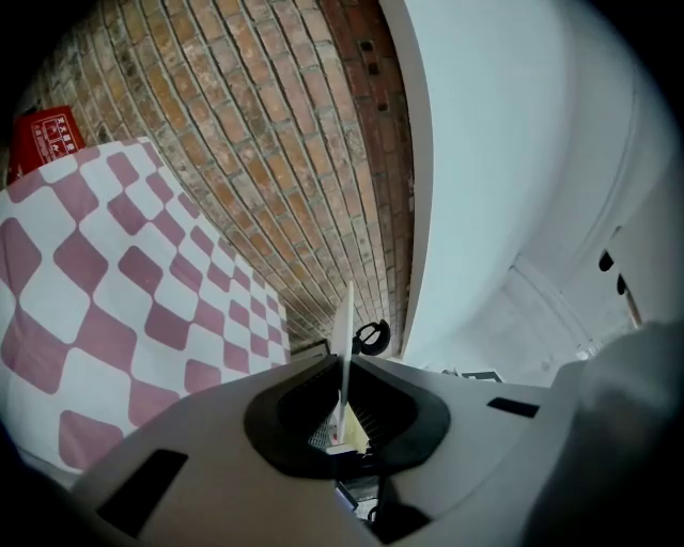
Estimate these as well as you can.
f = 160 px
pixel (230, 270) depth estimate	450 mm
camera range to pixel (293, 134)	344 mm
pixel (415, 305) vs pixel (243, 166) closest	Pixel (243, 166)
pixel (313, 331) range from camera	1072 mm
pixel (461, 288) depth (from camera)	1094 mm
direct distance pixel (415, 305)–pixel (293, 134)	1071 mm
pixel (455, 309) distance from pixel (313, 331)	1411 mm
